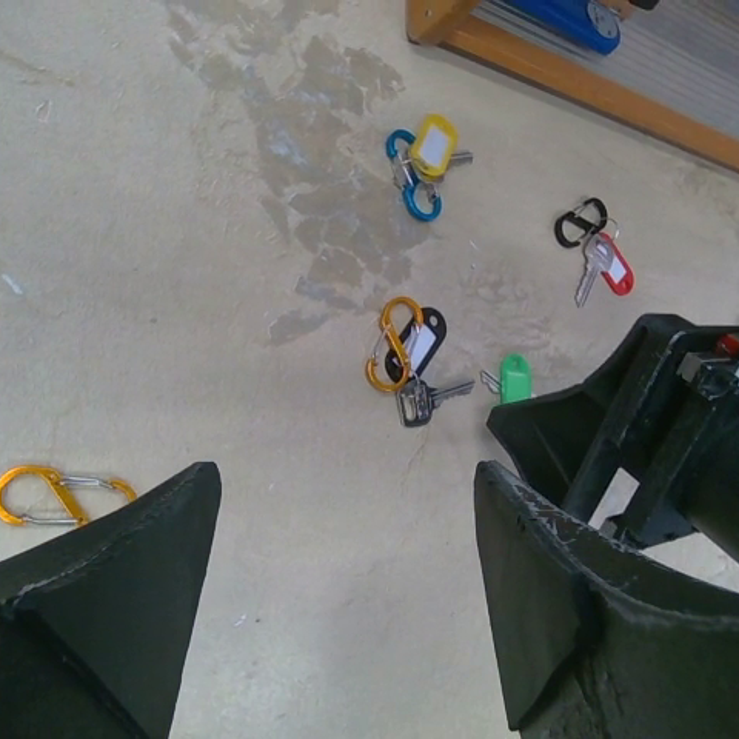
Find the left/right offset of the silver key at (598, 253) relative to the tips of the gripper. That's 15.7 centimetres right.
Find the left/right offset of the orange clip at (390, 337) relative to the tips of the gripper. That's 1.5 centimetres right.
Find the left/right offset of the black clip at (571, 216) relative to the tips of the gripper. That's 13.6 centimetres right.
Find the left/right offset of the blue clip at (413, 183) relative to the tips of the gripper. That's 2.8 centimetres right.
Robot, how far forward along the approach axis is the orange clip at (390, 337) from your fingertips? 14.0 centimetres from the fingertips.
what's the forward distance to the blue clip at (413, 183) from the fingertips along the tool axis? 21.4 centimetres.
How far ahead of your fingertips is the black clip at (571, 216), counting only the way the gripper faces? Around 25.6 centimetres forward.
